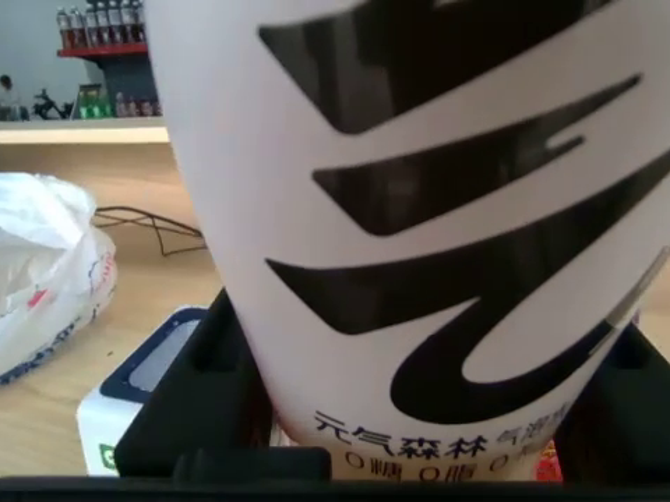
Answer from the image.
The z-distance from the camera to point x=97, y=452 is 0.278 metres.
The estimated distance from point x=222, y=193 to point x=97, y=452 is 0.284 metres.
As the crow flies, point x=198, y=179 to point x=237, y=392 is 0.038 metres.
